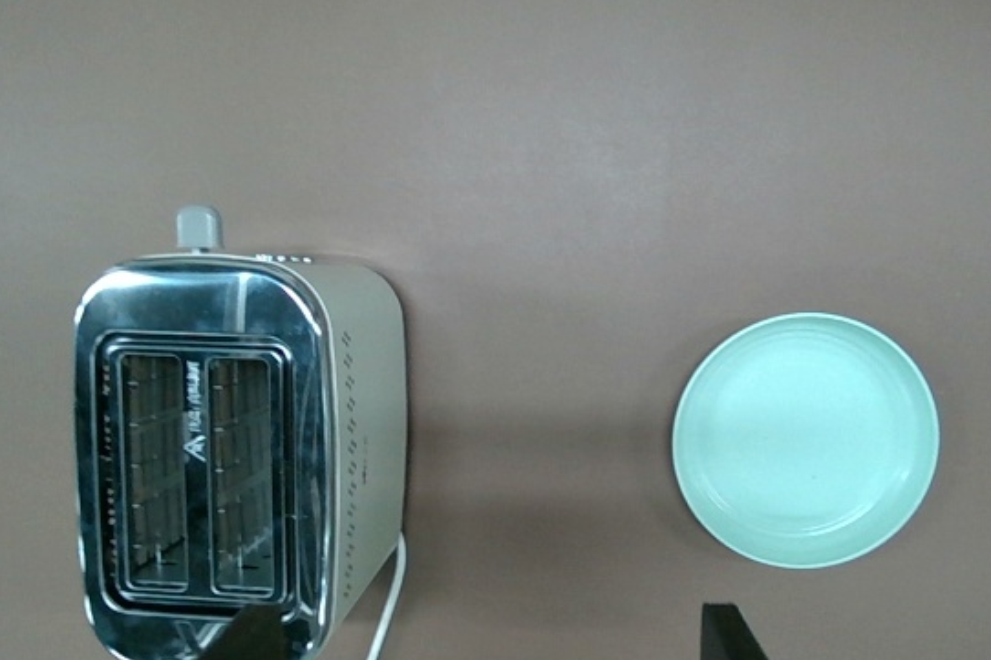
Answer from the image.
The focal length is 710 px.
[INFO] spatial distance the mint-green plate at (x=805, y=437) to the silver toaster at (x=233, y=452) (inches): 16.3
[INFO] more remote of the mint-green plate and the silver toaster: mint-green plate
[INFO] the mint-green plate width across (inches): 7.9
